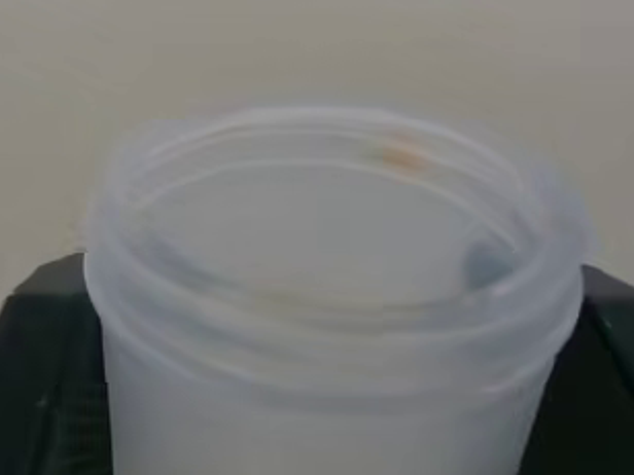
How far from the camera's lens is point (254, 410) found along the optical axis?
66 mm

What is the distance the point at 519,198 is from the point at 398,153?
0.014 meters

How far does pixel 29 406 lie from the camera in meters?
0.061

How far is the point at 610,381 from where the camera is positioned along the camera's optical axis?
7.0 centimetres

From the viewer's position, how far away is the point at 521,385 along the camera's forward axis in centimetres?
7.1

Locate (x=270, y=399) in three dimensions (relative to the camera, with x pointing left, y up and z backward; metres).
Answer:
(0.004, -0.013, -0.065)

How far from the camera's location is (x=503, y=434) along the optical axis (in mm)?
74

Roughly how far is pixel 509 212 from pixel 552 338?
18 millimetres

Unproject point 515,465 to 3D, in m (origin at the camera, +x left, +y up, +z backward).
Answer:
(-0.019, -0.022, -0.081)

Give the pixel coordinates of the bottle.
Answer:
(326, 340)

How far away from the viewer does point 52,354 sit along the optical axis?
66 millimetres

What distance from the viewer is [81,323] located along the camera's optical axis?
71 millimetres

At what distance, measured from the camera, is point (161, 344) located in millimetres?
66
